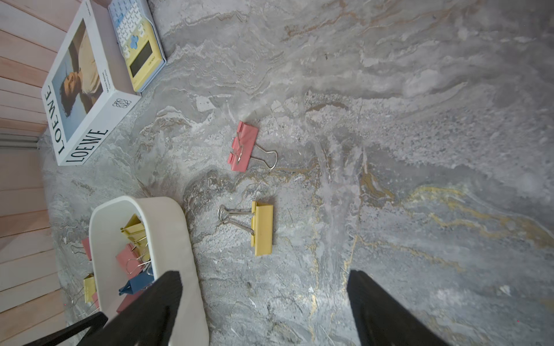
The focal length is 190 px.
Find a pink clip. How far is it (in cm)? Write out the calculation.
Pixel: (247, 132)
Edge pixels: (235, 170), (249, 125)
Span in the image = sqrt((249 - 235)**2 + (170 - 125)**2) = 47 px
Physical span ~ 5.1 cm
Distance = focal length * physical span / span in the image = 190 * 5.1 / 47 = 20.6 cm
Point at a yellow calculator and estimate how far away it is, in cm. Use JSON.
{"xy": [129, 12], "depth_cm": 30.8}
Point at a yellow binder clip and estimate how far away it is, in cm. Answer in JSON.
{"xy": [260, 231], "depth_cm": 20.9}
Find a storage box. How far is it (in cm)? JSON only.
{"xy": [89, 95], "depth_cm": 33.5}
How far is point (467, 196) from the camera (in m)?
0.146
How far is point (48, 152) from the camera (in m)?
0.560
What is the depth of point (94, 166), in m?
0.426
